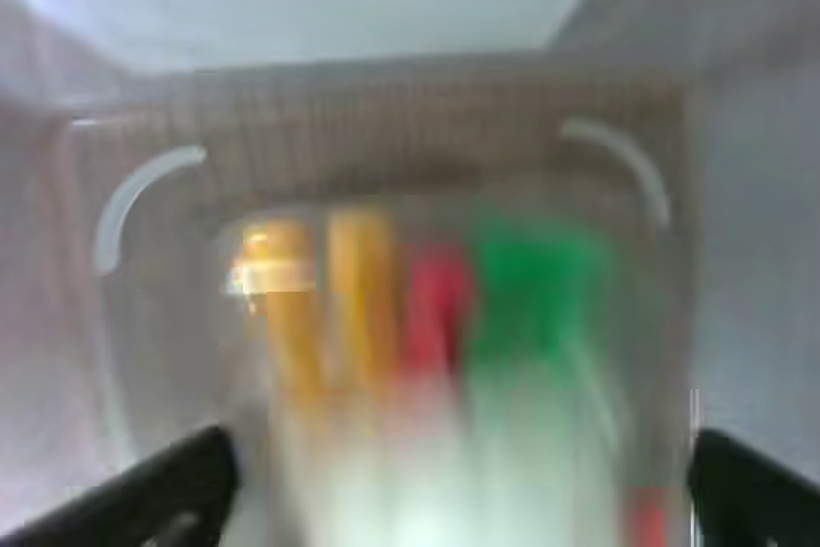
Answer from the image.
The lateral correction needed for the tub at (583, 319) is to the right.
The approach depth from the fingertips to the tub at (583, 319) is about 5.0 cm.
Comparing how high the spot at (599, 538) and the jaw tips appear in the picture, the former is lower.
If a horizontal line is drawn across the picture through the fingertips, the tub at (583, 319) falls above it.
